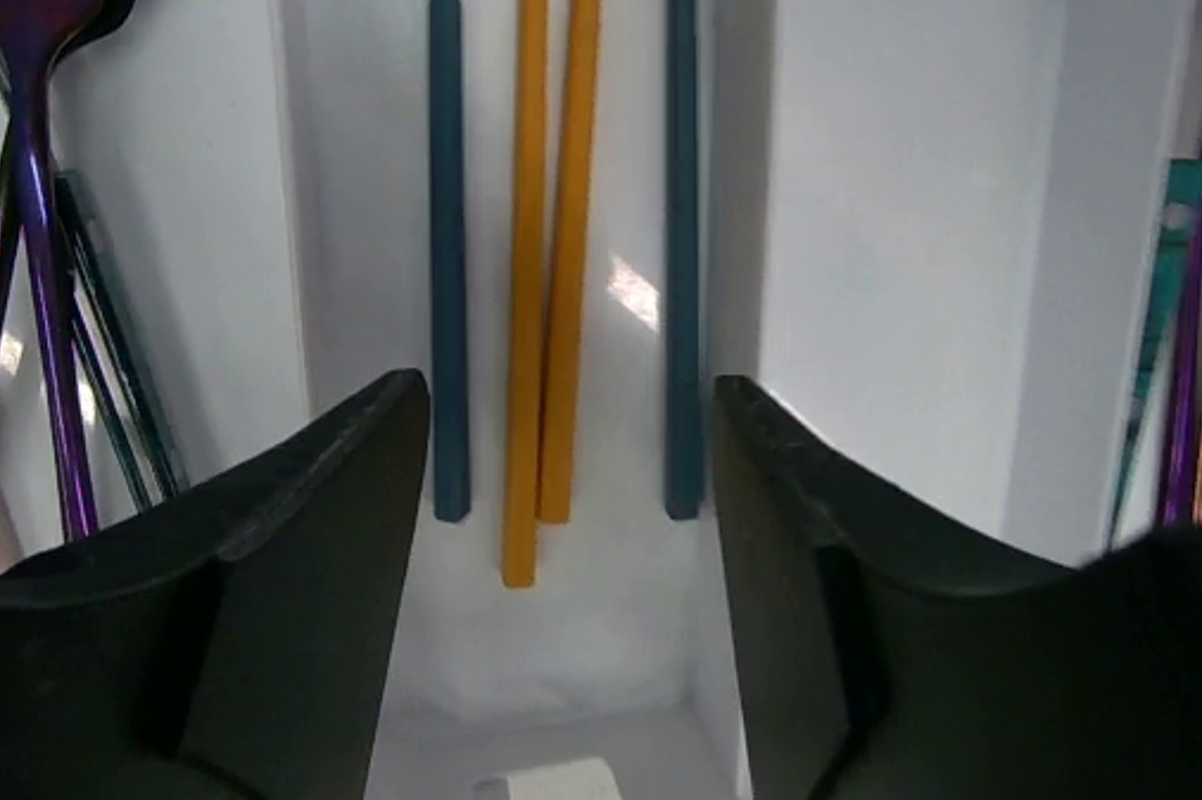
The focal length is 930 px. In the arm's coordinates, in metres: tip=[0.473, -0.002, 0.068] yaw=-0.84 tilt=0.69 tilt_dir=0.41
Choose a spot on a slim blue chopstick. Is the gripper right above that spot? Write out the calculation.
Slim blue chopstick: pixel (447, 60)
Spot straight below the gripper: (523, 329)
Gap right in the image ≈ -0.013 m
Gap up in the image ≈ 0.052 m
Image right, in the arm's axes = (cos(yaw), sin(yaw)) = (cos(-0.84), sin(-0.84)) = (0.667, -0.745)
Image up, in the arm's axes = (-sin(yaw), cos(yaw)) = (0.745, 0.667)
Move = gap right × image right + gap up × image up = -0.013 × (0.667, -0.745) + 0.052 × (0.745, 0.667) = (0.030, 0.044) m
New position = tip + move = (0.473, -0.002) + (0.030, 0.044) = (0.503, 0.042) m
Distance to move = √(0.030² + 0.044²) = 0.053 m
Lined up (within 0.02 m)? 0.053 ≥ 0.02, so no
